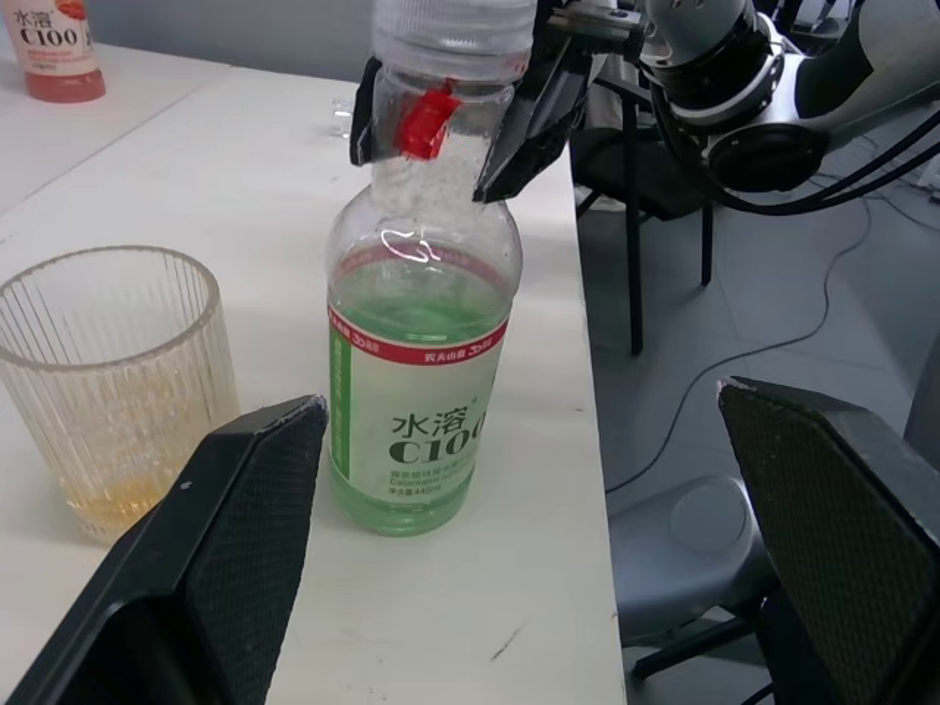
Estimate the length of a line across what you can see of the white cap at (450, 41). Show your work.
True size ≈ 3.9 cm
Opposite edges: (373, 41), (530, 41)
Size in pixels = 530 − 373 = 157 px
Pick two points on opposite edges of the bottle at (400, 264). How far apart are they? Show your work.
True size ≈ 6.0 cm
Opposite edges: (327, 260), (521, 271)
Size in pixels = √((521 − 327)² + (271 − 260)²) = 194 px
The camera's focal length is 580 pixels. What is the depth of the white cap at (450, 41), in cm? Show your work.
Depth = focal length × true size ÷ size in pixels = 580 × 3.9 ÷ 157 = 14.4 cm
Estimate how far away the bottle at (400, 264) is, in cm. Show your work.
Depth = focal length × true size ÷ size in pixels = 580 × 6.0 ÷ 194 = 17.9 cm
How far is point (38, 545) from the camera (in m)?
0.221
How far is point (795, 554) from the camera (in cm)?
7.8
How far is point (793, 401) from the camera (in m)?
0.079
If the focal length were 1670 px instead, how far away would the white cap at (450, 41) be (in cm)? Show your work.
Depth = focal length × true size ÷ size in pixels = 1670 × 3.9 ÷ 157 = 41.5 cm
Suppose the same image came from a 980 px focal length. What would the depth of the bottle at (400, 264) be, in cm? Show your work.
Depth = focal length × true size ÷ size in pixels = 980 × 6.0 ÷ 194 = 30.3 cm
